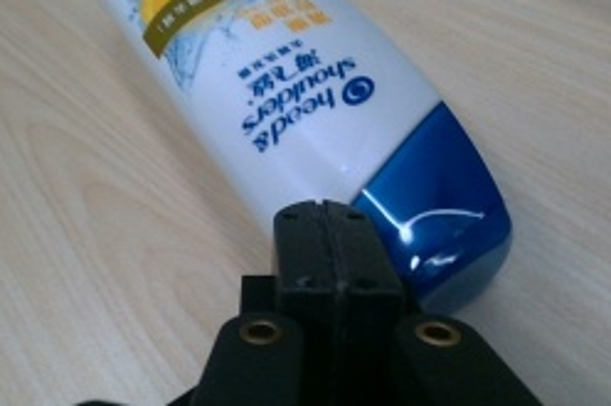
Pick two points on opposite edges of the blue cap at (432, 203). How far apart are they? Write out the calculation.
Physical size ≈ 3.7 cm
Endpoints: (397, 150), (485, 283)
Size in pixels = √((485 - 397)² + (283 - 150)²) = 159 px
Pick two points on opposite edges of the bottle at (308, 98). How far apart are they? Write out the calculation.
Physical size ≈ 5.4 cm
Endpoints: (217, 164), (387, 42)
Size in pixels = √((387 - 217)² + (164 - 42)²) = 209 px
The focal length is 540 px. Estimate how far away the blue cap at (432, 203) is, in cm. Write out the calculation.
Distance = focal length × physical size / size in pixels = 540 × 3.7 / 159 = 12.6 cm
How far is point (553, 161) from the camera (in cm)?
14.1
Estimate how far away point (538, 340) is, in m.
0.12
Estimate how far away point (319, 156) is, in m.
0.12
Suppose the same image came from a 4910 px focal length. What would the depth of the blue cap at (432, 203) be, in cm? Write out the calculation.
Distance = focal length × physical size / size in pixels = 4910 × 3.7 / 159 = 114.3 cm
